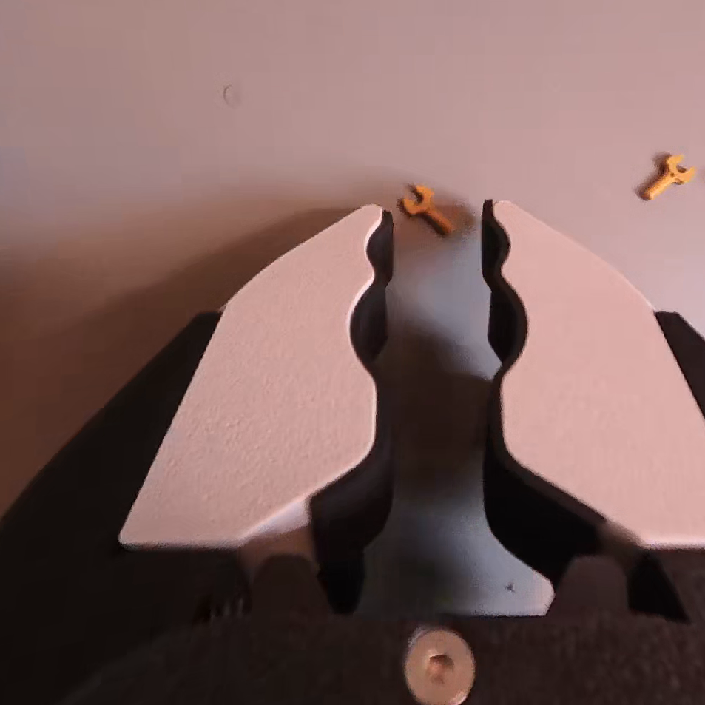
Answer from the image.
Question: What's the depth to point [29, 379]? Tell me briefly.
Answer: About 6.0 in.

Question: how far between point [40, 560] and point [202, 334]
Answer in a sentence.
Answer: My estimate is 1.4 in.

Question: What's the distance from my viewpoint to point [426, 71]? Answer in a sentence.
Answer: Point [426, 71] sits about 5.6 in away.

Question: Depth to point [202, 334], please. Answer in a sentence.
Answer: The depth is 3.8 in.

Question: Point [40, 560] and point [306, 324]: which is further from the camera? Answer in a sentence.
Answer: Point [306, 324] is further away.

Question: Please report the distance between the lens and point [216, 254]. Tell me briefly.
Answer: Roughly 5.8 in.

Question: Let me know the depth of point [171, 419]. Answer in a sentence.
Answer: I'd estimate 3.3 in.

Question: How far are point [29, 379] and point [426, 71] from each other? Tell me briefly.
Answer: About 4.7 in apart.

